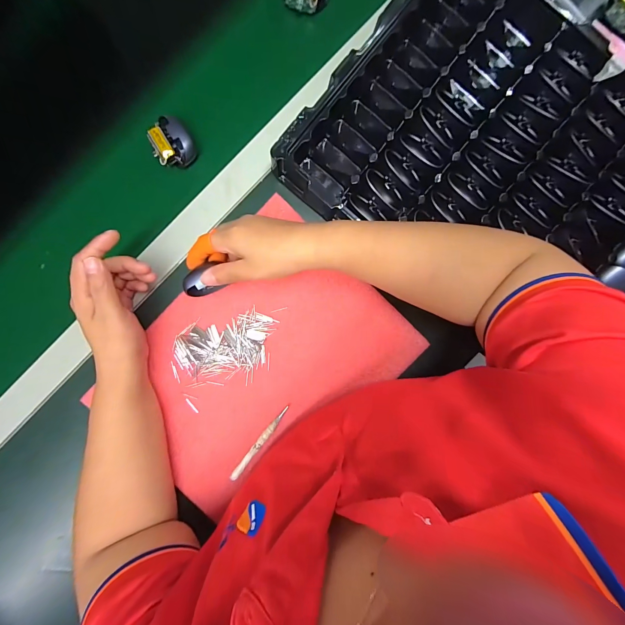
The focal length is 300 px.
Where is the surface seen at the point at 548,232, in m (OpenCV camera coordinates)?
(0.274, -0.093, 0.344)

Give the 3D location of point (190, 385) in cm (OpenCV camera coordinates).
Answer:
(-14.9, 8.9, 36.3)

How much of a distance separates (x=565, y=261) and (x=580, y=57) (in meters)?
0.28

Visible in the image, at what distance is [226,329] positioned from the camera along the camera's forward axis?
0.36 meters

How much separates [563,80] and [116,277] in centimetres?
55.7

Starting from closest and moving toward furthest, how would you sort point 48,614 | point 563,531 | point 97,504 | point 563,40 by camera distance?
point 563,531, point 97,504, point 563,40, point 48,614

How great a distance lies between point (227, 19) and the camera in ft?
1.53

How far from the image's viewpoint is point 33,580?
42.7cm

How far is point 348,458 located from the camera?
0.25m

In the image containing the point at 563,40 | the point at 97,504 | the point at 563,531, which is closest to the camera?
the point at 563,531

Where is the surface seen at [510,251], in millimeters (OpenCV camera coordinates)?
(178, -55, 267)

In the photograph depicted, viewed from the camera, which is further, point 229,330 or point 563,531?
point 229,330

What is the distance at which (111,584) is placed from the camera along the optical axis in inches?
10.47

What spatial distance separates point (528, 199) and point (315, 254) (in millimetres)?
272

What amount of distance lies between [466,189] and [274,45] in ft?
1.44

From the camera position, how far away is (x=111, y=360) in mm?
301

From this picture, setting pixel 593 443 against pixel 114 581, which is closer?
pixel 593 443

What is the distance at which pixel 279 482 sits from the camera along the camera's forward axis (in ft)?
0.89

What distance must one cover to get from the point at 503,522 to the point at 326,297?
26.1cm

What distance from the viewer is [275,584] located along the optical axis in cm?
18.8

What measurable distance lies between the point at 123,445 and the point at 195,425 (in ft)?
0.25

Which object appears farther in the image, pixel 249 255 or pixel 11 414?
pixel 11 414

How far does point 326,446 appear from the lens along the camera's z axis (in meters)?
0.27
